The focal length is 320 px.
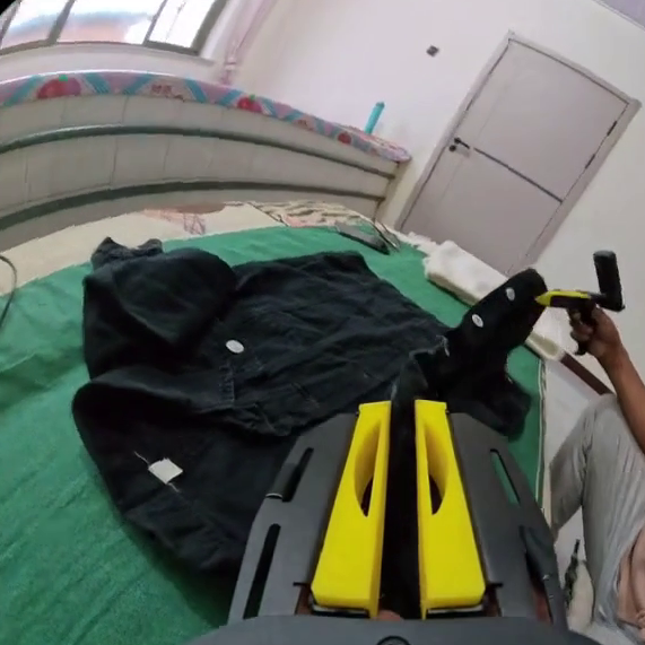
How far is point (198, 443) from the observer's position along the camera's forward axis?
0.907 ft

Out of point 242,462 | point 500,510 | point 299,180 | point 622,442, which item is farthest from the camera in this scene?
point 299,180

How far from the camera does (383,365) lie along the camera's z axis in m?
0.475

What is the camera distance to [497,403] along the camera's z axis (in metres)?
0.461

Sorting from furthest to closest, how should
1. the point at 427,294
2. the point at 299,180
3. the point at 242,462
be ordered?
the point at 299,180, the point at 427,294, the point at 242,462

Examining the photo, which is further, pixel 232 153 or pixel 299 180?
pixel 299 180

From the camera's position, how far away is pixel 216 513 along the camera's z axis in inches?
8.77

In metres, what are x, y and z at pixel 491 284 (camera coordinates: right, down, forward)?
(0.555, -0.154, 0.981)

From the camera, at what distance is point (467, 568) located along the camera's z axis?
0.049 m

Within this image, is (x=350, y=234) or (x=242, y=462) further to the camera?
(x=350, y=234)

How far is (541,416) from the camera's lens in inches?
20.61

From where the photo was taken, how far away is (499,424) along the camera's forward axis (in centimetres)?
42.5

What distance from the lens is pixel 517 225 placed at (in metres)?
2.268

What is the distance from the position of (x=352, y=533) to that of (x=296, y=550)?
0.014m

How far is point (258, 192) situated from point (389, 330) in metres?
1.425

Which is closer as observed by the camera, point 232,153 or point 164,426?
point 164,426

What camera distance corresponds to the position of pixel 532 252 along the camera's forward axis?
2.242 meters

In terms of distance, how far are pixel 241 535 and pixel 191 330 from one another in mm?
245

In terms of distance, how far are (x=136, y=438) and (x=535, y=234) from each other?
2804 millimetres

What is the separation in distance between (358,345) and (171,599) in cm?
41.1

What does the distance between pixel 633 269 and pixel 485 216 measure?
50.44 inches

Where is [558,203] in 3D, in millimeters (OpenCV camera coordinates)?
(1739, -1069, 2021)

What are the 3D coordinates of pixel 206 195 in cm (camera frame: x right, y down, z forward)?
(-55.2, -59.8, 144.9)
